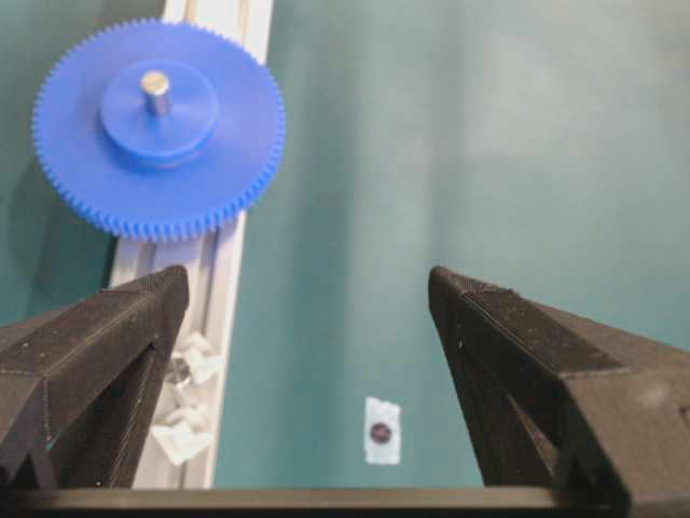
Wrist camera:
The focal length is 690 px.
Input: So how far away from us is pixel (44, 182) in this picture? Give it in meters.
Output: 0.371
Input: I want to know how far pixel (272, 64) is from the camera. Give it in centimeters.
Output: 42.6
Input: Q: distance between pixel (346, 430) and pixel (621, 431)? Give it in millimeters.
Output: 256
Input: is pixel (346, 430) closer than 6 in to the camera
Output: No
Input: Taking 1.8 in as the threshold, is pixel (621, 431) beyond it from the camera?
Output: Yes
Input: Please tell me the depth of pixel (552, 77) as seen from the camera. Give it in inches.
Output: 17.9
